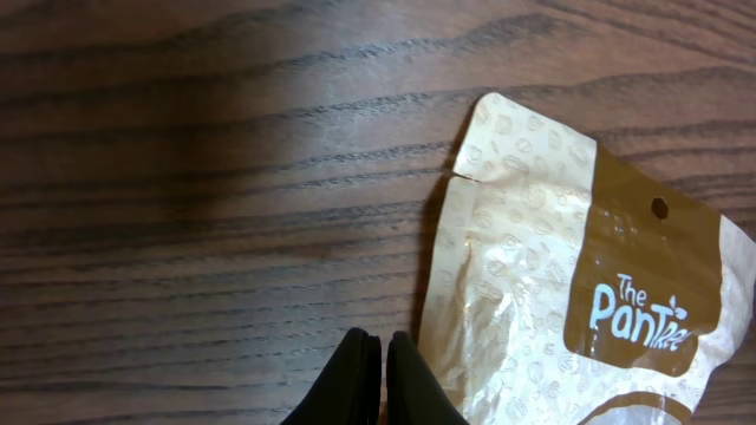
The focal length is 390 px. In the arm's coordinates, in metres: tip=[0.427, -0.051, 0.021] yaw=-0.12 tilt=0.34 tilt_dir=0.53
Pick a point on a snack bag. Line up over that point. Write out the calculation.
Snack bag: pixel (586, 313)
Going straight down, the gripper lands at: (352, 296)
Gap right in the image ≈ 0.070 m
Gap up in the image ≈ -0.004 m
Image right, in the arm's axes = (cos(yaw), sin(yaw)) = (cos(-0.12), sin(-0.12)) = (0.993, -0.120)
Image up, in the arm's axes = (-sin(yaw), cos(yaw)) = (0.120, 0.993)
Move = gap right · image right + gap up · image up = 0.070 · (0.993, -0.120) + (-0.004) · (0.120, 0.993) = (0.069, -0.012) m
Target = tip + move = (0.427, -0.051) + (0.069, -0.012) = (0.496, -0.063) m
Length of the move = √(0.069² + (-0.012)²) = 0.070 m
Lined up already (within 0.02 m)? 0.070 ≥ 0.02, so no
